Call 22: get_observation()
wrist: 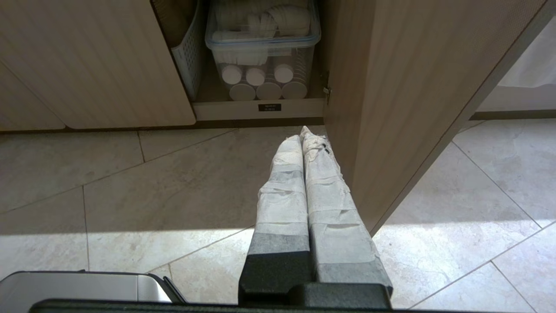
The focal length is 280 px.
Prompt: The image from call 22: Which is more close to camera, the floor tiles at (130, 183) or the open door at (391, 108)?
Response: the open door

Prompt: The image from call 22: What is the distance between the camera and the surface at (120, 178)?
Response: 0.867 m

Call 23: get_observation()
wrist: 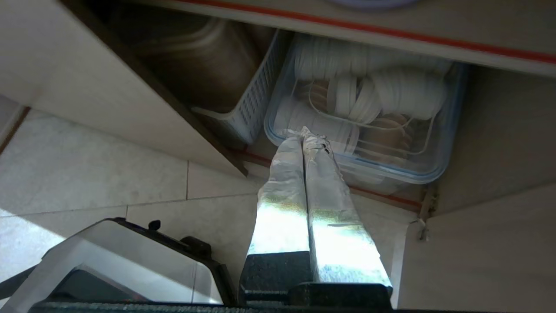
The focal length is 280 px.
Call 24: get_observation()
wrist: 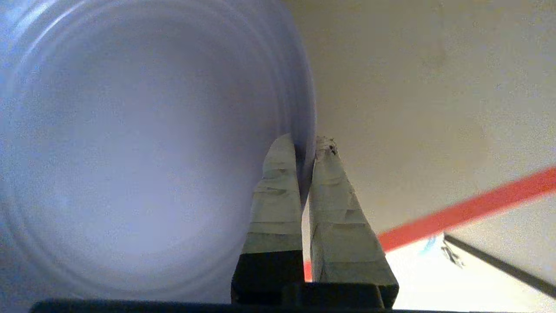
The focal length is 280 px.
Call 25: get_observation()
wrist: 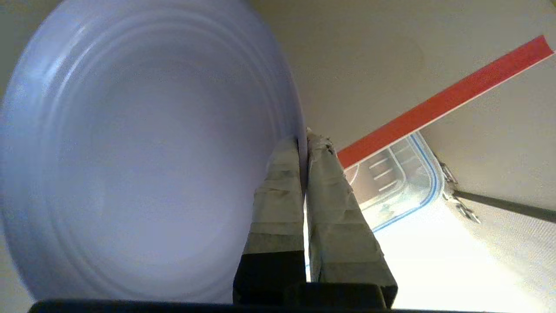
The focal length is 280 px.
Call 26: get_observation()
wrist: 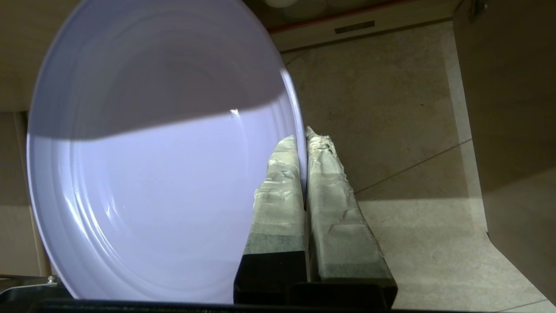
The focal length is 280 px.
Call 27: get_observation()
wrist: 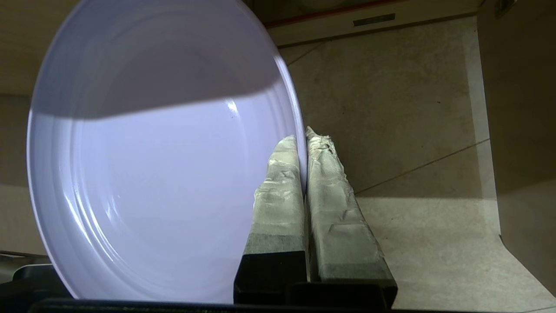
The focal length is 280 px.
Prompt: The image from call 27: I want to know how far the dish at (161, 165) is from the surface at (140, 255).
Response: 0.064 m

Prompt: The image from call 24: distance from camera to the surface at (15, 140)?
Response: 0.161 m

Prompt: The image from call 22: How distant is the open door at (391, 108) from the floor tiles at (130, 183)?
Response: 0.773 m

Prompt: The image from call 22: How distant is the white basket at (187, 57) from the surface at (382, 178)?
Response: 0.644 m

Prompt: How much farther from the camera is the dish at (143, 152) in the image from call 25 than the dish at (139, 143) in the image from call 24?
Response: 0.029 m

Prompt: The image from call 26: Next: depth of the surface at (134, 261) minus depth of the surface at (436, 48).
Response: -0.377 m

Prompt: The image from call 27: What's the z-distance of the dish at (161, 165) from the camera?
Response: 0.191 m

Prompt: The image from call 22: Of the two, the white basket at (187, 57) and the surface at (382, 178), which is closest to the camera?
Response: the surface at (382, 178)

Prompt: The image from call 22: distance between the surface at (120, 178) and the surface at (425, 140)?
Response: 0.858 m

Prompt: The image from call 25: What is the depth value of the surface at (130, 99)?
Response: 0.192 m

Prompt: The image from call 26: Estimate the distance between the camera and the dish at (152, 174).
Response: 0.193 m

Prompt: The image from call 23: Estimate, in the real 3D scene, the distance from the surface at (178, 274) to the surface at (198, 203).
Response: 0.329 m

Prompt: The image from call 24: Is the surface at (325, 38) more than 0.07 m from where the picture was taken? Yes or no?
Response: yes

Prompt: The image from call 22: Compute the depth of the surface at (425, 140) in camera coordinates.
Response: 0.354 m

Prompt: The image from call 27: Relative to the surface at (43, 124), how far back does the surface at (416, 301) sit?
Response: 0.430 m

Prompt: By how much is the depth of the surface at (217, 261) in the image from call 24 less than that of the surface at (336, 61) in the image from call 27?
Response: 0.480 m

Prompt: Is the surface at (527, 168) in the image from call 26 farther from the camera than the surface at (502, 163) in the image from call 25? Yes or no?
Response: yes

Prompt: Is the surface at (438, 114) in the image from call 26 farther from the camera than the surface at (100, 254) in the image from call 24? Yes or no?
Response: yes

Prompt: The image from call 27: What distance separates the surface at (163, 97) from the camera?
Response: 0.184 m

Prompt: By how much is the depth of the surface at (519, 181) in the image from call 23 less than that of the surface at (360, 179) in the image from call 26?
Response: 0.358 m

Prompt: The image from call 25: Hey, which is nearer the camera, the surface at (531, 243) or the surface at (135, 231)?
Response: the surface at (135, 231)

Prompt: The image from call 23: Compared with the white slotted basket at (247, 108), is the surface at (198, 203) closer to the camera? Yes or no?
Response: no

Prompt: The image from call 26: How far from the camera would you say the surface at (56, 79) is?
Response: 0.186 m

